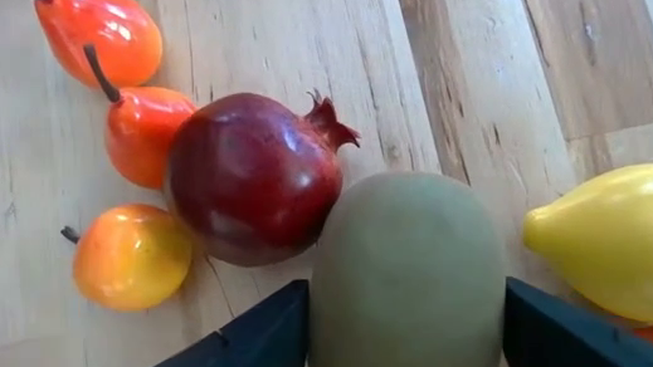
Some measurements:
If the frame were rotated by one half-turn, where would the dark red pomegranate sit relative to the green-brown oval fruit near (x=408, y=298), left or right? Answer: right
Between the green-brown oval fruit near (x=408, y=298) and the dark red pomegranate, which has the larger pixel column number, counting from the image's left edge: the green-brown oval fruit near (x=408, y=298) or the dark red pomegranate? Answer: the green-brown oval fruit
